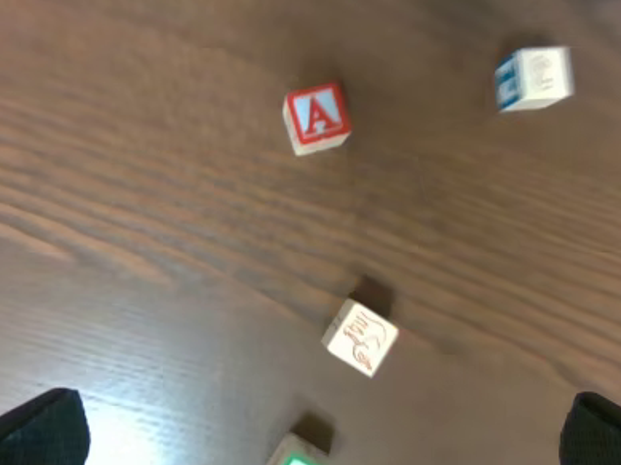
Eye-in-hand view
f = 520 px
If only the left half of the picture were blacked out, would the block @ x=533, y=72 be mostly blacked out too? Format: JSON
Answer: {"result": "no"}
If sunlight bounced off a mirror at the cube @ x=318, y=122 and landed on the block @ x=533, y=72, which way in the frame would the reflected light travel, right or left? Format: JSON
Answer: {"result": "right"}
